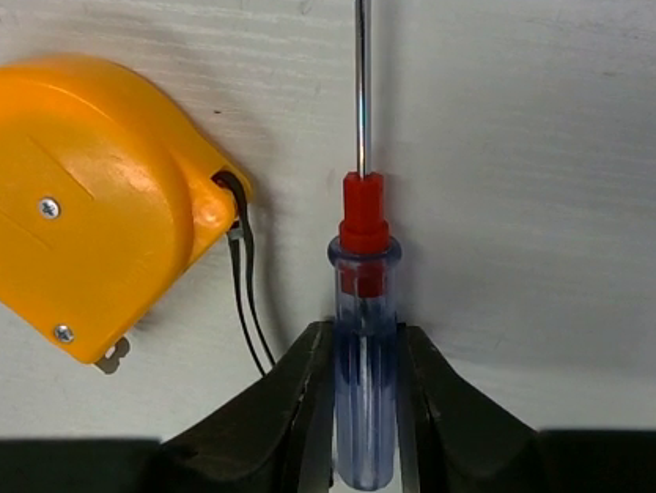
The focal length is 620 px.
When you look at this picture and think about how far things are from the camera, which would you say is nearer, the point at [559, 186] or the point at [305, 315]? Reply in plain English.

Going with the point at [559, 186].

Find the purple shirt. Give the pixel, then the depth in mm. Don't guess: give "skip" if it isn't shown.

skip

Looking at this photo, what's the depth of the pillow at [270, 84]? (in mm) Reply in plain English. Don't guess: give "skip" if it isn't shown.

skip

